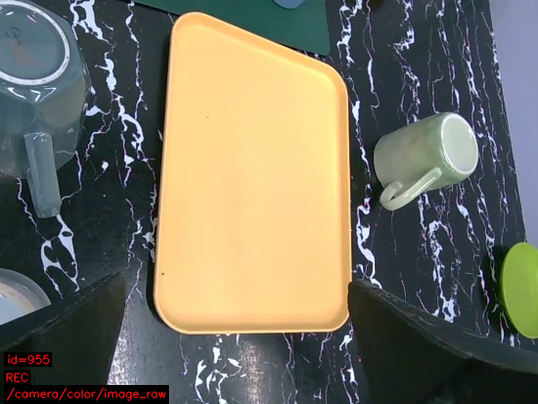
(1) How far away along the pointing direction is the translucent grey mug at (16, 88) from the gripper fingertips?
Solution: Looks like 10.1 cm.
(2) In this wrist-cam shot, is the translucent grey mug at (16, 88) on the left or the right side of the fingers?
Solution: Pretty sure it's left.
